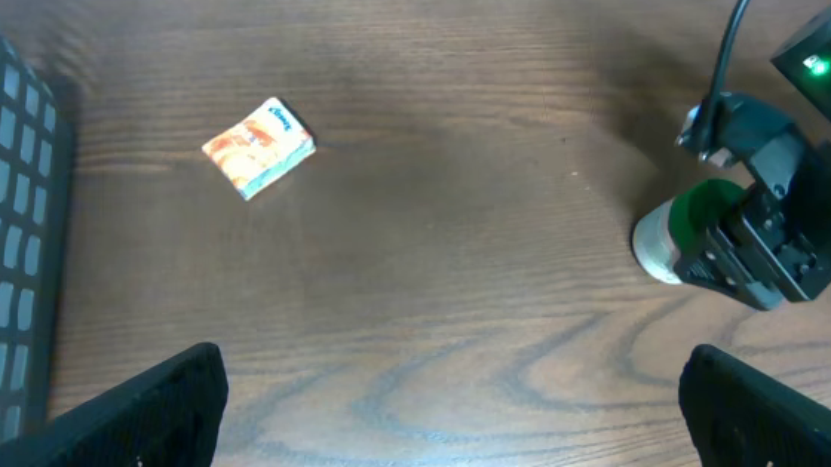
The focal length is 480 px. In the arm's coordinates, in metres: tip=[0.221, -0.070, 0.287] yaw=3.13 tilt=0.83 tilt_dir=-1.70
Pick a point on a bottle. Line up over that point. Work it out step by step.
Bottle: pixel (658, 236)
Spot straight below the gripper: (397, 382)
Error right in the picture ≈ 0.204 m
Error up in the picture ≈ 0.112 m
Picture right, in the arm's axes = (cos(yaw), sin(yaw)) = (cos(3.13), sin(3.13)) = (-1.000, 0.012)
Picture up, in the arm's axes = (-sin(yaw), cos(yaw)) = (-0.012, -1.000)
Move = error right · picture right + error up · picture up = 0.204 · (-1.000, 0.012) + 0.112 · (-0.012, -1.000) = (-0.205, -0.110) m
New position = tip + move = (0.221, -0.070) + (-0.205, -0.110) = (0.016, -0.180) m
Distance to move = √((-0.205)² + (-0.110)²) = 0.233 m
Lined up before moving (within 0.02 m)? 0.233 ≥ 0.02, so no
